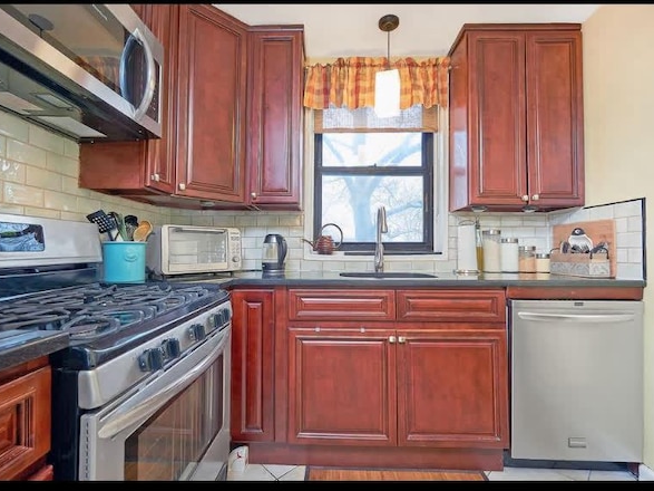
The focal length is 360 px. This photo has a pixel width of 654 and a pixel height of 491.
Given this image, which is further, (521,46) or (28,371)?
(521,46)

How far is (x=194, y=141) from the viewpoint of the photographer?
178 centimetres

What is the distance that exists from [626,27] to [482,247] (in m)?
1.24

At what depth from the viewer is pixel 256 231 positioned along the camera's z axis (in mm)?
2331

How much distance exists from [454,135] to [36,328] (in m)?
2.22

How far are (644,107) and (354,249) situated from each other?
1.58 meters

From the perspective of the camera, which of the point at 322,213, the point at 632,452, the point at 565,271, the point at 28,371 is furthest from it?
the point at 322,213

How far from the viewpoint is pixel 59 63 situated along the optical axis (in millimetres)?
977

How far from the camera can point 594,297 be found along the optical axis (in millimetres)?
1637

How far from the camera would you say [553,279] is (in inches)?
67.0

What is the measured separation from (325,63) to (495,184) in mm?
1305

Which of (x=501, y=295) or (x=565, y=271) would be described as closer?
(x=501, y=295)

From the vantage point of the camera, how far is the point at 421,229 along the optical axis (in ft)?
7.93

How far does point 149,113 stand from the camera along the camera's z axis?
147 centimetres

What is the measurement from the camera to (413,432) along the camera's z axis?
5.44 ft

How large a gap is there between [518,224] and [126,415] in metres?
2.33

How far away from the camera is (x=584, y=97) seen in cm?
202

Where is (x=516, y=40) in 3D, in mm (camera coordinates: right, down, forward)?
(1064, -1150, 2037)

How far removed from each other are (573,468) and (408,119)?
206cm

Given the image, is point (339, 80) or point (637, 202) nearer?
point (637, 202)

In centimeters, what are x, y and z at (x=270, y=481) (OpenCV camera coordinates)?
(-25, 105, 159)

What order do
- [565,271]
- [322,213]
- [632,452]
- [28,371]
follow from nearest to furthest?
1. [28,371]
2. [632,452]
3. [565,271]
4. [322,213]

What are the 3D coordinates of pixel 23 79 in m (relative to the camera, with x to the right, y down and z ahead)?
(-0.86, -0.47, 1.00)
